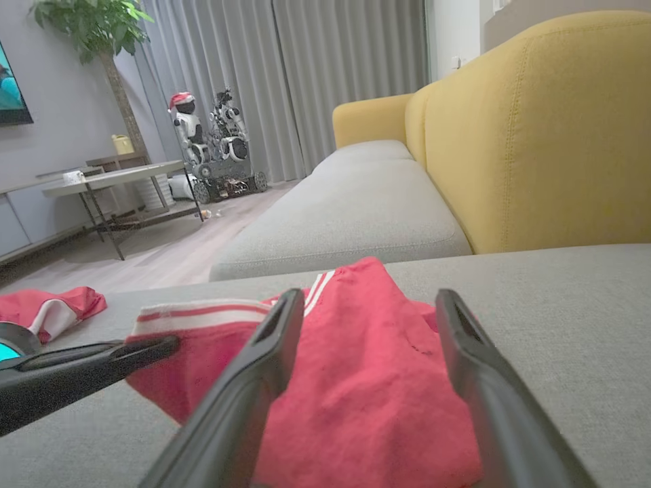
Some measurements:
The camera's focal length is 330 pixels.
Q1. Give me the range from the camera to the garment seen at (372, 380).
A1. The garment seen at (372, 380) sits about 18.0 centimetres away.

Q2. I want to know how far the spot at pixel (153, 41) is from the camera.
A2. The depth is 374.9 centimetres.

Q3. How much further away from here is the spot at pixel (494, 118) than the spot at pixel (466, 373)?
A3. The spot at pixel (494, 118) is farther by 46.4 centimetres.

